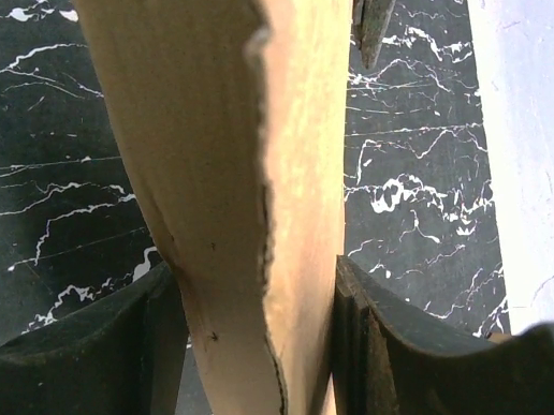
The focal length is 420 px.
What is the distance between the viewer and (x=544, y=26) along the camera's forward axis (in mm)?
411

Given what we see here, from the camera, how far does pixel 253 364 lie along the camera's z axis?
0.125 metres

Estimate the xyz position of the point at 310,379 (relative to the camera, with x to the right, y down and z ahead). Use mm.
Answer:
(9, 47, 113)

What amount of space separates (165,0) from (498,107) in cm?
46.6

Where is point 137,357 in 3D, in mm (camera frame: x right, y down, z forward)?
(-30, 33, 92)

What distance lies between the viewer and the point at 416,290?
1.176ft

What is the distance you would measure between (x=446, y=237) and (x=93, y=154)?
0.314m

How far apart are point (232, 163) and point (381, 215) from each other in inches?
10.54

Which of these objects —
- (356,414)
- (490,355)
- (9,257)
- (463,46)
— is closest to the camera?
(490,355)

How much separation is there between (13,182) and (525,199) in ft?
1.535

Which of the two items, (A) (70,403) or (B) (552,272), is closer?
(A) (70,403)

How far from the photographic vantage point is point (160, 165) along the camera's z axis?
0.301 ft

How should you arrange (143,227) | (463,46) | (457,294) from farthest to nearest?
(463,46), (457,294), (143,227)

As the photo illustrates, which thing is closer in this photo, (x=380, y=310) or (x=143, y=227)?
(x=380, y=310)

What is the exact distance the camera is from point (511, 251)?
1.519ft

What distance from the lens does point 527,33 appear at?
42.3 centimetres

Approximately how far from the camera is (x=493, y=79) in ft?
1.479

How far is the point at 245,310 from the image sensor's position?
0.364 ft

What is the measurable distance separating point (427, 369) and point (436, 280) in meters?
0.345

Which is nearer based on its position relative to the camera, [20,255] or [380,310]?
[380,310]

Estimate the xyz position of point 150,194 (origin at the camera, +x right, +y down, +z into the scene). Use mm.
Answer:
(-29, -3, 98)

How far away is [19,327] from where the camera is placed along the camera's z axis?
0.602 feet

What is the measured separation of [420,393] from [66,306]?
17.9cm
